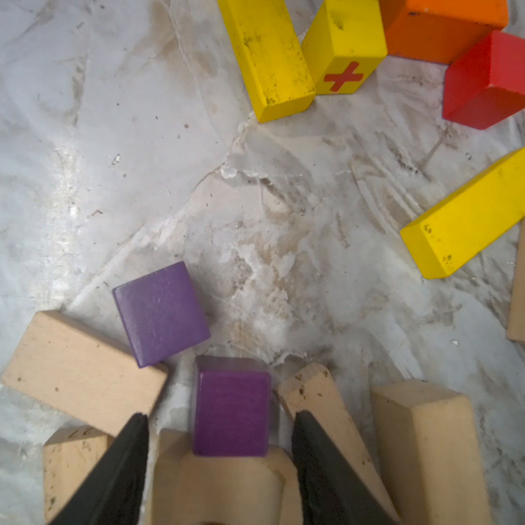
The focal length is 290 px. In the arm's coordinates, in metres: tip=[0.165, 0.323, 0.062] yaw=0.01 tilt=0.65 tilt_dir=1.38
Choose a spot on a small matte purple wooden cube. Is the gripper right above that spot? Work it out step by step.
Small matte purple wooden cube: pixel (232, 411)
Going straight down, the gripper lands at: (217, 411)
Offset right in the image ~ 0.006 m
Offset up in the image ~ 0.000 m
Image right, in the arm's axes = (cos(yaw), sin(yaw)) = (cos(0.01), sin(0.01)) = (1.000, 0.010)
Image up, in the arm's axes = (-sin(yaw), cos(yaw)) = (-0.010, 1.000)
Move = offset right * image right + offset up * image up = 0.006 * (1.000, 0.010) + 0.000 * (-0.010, 1.000) = (0.006, 0.000) m
Target = tip + move = (0.165, 0.323) + (0.006, 0.000) = (0.171, 0.323) m
Length of the move = sqrt(0.006**2 + 0.000**2) = 0.006 m
Lined up (within 0.02 m)? 0.006 < 0.02, so yes
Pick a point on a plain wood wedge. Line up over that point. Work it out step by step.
Plain wood wedge: pixel (322, 400)
Going straight down, the gripper lands at: (217, 411)
Offset right in the image ~ 0.051 m
Offset up in the image ~ -0.002 m
Image right, in the arm's axes = (cos(yaw), sin(yaw)) = (cos(0.01), sin(0.01)) = (1.000, 0.010)
Image up, in the arm's axes = (-sin(yaw), cos(yaw)) = (-0.010, 1.000)
Move = offset right * image right + offset up * image up = 0.051 * (1.000, 0.010) + (-0.002) * (-0.010, 1.000) = (0.051, -0.001) m
Target = tip + move = (0.165, 0.323) + (0.051, -0.001) = (0.216, 0.322) m
Length of the move = sqrt(0.051**2 + (-0.001)**2) = 0.051 m
Lined up before the move (within 0.02 m)? 0.051 >= 0.02, so no
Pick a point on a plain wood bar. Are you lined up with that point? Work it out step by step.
Plain wood bar: pixel (81, 367)
Going straight down, the gripper lands at: (217, 411)
Offset right in the image ~ -0.054 m
Offset up in the image ~ 0.014 m
Image right, in the arm's axes = (cos(yaw), sin(yaw)) = (cos(0.01), sin(0.01)) = (1.000, 0.010)
Image up, in the arm's axes = (-sin(yaw), cos(yaw)) = (-0.010, 1.000)
Move = offset right * image right + offset up * image up = -0.054 * (1.000, 0.010) + 0.014 * (-0.010, 1.000) = (-0.054, 0.013) m
Target = tip + move = (0.165, 0.323) + (-0.054, 0.013) = (0.111, 0.336) m
Length of the move = sqrt((-0.054)**2 + 0.013**2) = 0.056 m
Lined up (within 0.02 m)? 0.056 >= 0.02, so no
